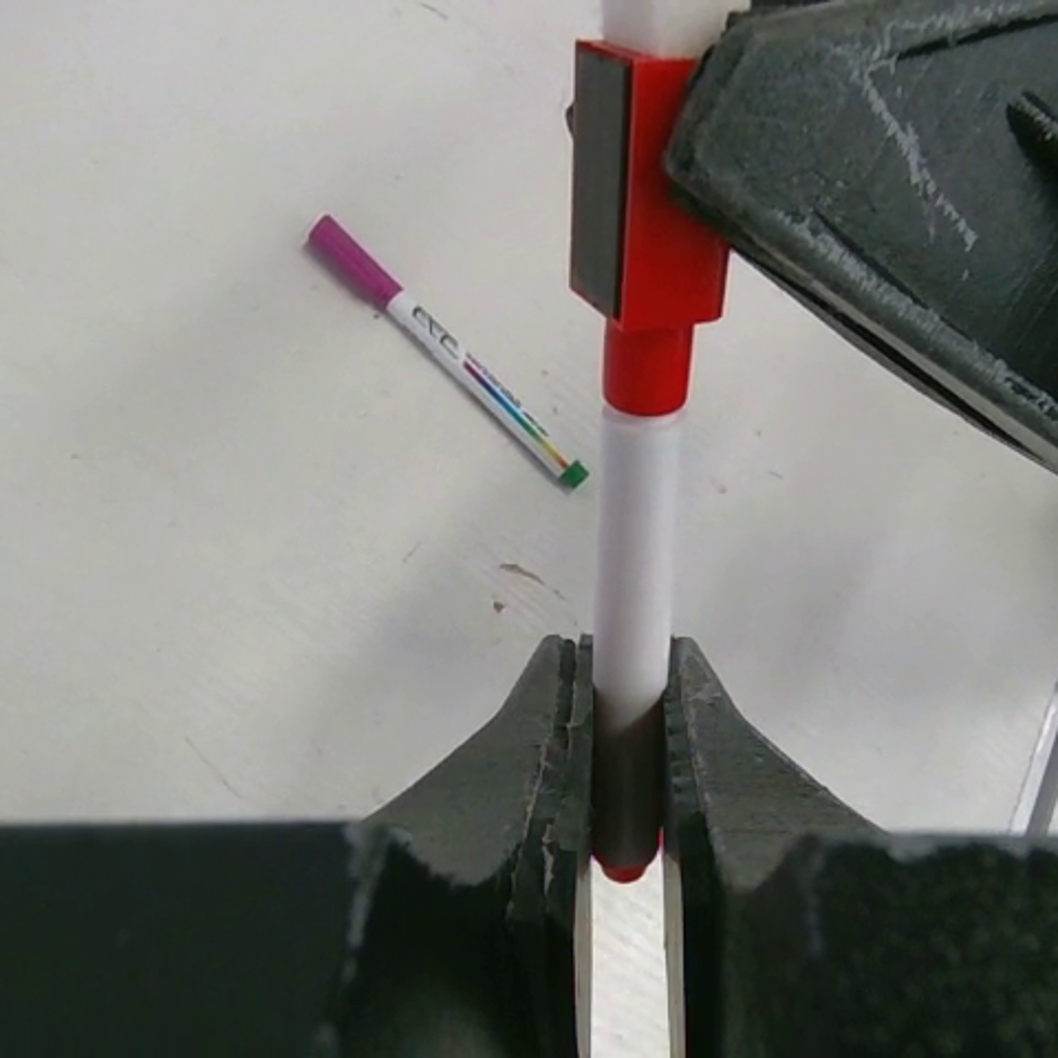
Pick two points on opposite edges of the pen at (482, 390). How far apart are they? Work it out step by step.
True span ≈ 13.6 cm
Endpoints: (315, 227), (578, 484)
Span in the image = √((578 − 315)² + (484 − 227)²) = 368 px
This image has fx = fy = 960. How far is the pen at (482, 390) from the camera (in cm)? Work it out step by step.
Distance from the camera = focal length × true span / span in the image = 960 × 13.6 / 368 = 35.5 cm
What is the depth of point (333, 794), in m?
0.301
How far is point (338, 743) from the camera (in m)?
0.306
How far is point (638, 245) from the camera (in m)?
0.083
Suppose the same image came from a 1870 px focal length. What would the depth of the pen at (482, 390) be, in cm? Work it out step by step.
Distance from the camera = focal length × true span / span in the image = 1870 × 13.6 / 368 = 69.1 cm
